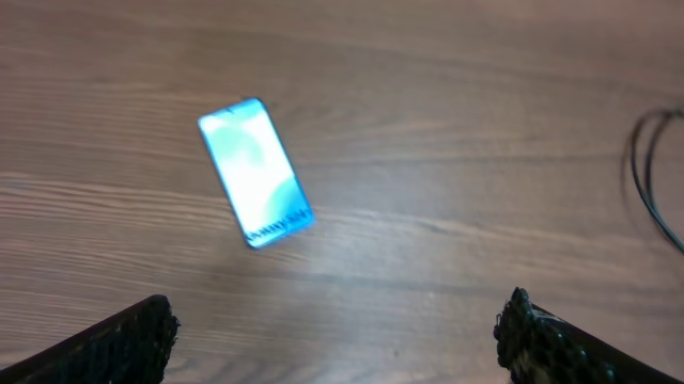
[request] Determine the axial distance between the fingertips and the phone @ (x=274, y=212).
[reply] Close to 24.9 cm.
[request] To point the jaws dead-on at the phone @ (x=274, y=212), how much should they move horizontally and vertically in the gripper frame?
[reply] You'd move 7.2 cm to the left and 10.8 cm down.
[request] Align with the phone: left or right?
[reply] Confirmed: left.
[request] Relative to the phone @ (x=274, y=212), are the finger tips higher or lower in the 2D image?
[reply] The finger tips are lower in the 2D image.
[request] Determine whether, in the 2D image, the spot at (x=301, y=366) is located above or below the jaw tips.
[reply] In the 2D image, the spot at (x=301, y=366) is below the jaw tips.
